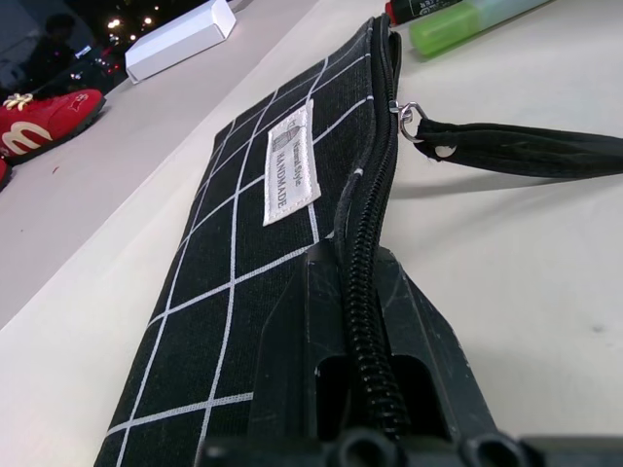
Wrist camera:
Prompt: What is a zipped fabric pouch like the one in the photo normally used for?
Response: It is normally used for holding and carrying small items, such as pens and pencils.

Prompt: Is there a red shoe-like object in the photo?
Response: Yes, there is.

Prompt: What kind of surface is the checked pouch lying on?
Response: It is lying on a smooth white surface, like a tabletop.

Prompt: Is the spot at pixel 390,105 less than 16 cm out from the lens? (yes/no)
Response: Yes

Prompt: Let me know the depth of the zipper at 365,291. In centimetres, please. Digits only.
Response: 7.2

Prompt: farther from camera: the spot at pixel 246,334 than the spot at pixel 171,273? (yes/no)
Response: No

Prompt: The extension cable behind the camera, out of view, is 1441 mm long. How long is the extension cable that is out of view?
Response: The extension cable is 1441 mm long.

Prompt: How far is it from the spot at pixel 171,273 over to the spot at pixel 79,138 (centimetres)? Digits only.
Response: 42.3

